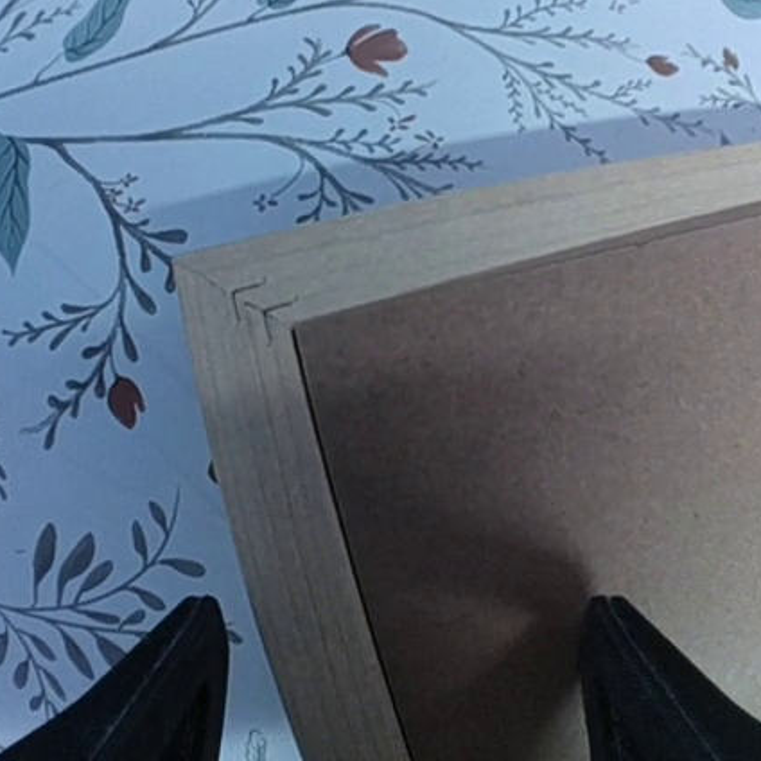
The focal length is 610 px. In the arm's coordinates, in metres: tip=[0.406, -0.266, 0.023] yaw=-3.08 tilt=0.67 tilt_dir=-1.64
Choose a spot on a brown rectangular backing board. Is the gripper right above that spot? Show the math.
Brown rectangular backing board: pixel (717, 424)
Spot straight below the gripper: (404, 631)
Error right in the picture ≈ 0.058 m
Error up in the picture ≈ 0.033 m
Picture right, in the arm's axes = (cos(yaw), sin(yaw)) = (cos(-3.08), sin(-3.08)) = (-0.998, -0.062)
Picture up, in the arm's axes = (-sin(yaw), cos(yaw)) = (0.062, -0.998)
Move = error right × picture right + error up × picture up = 0.058 × (-0.998, -0.062) + 0.033 × (0.062, -0.998) = (-0.056, -0.037) m
Target = tip + move = (0.406, -0.266) + (-0.056, -0.037) = (0.350, -0.303) m
Length of the move = √((-0.056)² + (-0.037)²) = 0.067 m
Lined up (within 0.02 m)? 0.067 ≥ 0.02, so no
